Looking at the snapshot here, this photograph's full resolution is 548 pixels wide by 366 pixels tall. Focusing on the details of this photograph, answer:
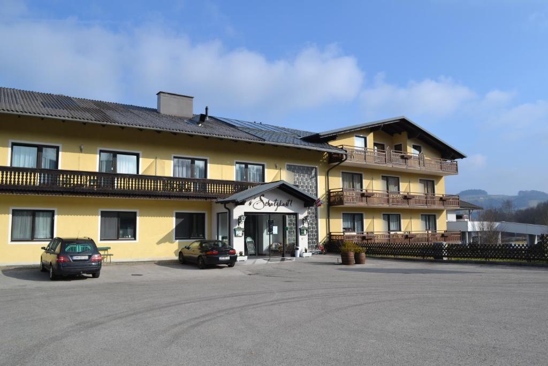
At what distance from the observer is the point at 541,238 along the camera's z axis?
63.5 ft

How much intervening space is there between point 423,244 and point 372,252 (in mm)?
3299

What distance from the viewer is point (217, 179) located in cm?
2466

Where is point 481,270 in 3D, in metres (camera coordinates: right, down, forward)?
(8.42, 3.54, 17.81)

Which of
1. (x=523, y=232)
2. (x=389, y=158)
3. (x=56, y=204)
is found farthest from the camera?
(x=523, y=232)

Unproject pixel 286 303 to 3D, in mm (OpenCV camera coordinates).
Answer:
(294, 2932, 10734)

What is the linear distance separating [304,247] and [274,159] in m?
5.91

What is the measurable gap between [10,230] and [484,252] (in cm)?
2185

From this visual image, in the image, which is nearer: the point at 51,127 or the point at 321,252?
the point at 51,127

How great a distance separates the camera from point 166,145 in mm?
23406

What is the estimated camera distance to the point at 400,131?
3462 cm

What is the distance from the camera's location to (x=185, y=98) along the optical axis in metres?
28.1

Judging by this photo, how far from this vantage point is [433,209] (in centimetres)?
3575

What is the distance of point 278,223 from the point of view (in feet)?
89.1

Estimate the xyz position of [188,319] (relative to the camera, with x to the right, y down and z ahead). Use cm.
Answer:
(-173, 275, 888)

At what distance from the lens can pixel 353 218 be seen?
31250mm

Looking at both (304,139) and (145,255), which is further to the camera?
(304,139)

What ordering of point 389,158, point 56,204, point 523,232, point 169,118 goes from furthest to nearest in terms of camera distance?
point 523,232
point 389,158
point 169,118
point 56,204

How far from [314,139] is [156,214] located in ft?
40.1

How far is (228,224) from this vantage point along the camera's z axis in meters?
22.9

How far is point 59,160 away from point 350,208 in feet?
61.7

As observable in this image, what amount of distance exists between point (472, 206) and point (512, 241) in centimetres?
1756

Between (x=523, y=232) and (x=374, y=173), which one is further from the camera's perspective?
(x=523, y=232)
